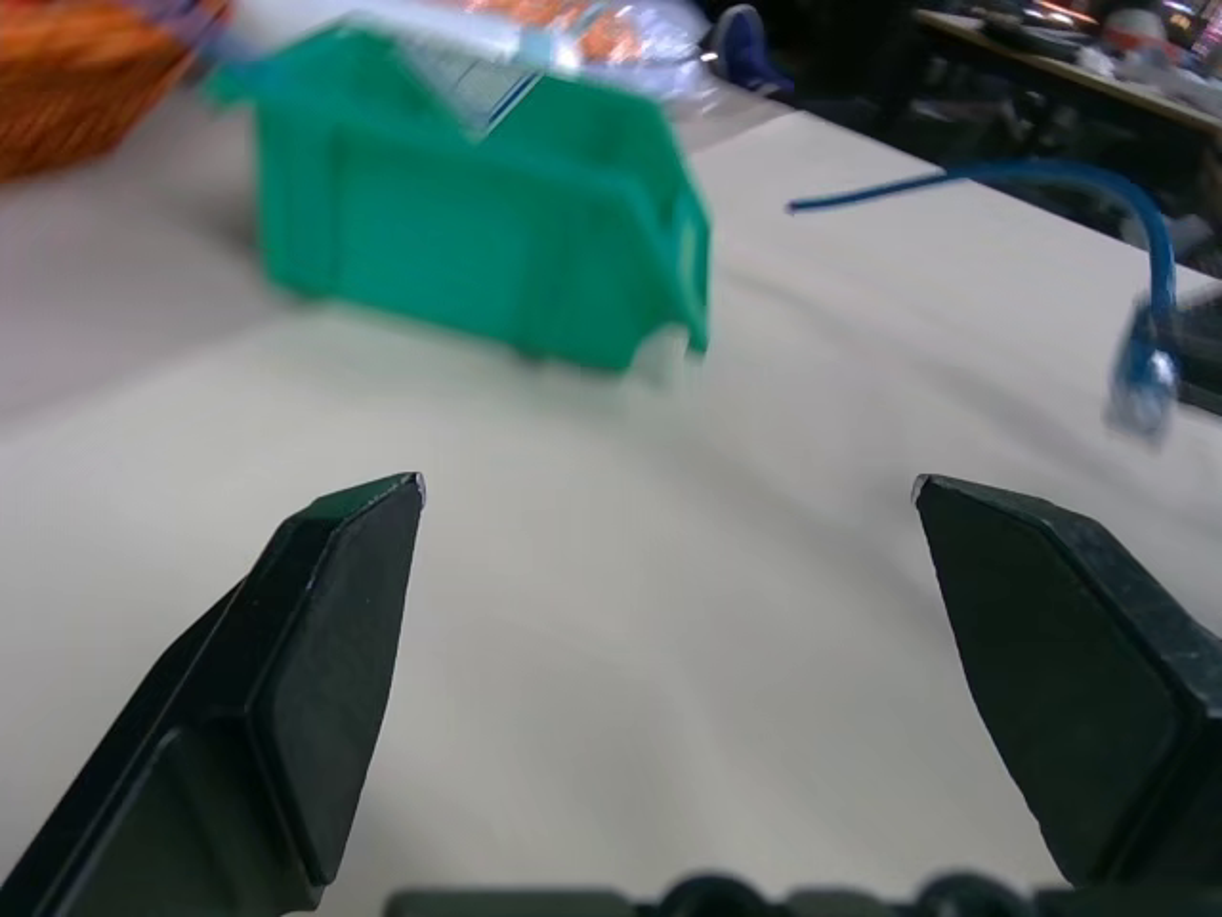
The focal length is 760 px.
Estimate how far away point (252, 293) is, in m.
0.28
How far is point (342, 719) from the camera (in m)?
0.07
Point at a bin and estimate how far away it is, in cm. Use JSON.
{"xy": [548, 237], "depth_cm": 24.4}
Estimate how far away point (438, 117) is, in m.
0.31
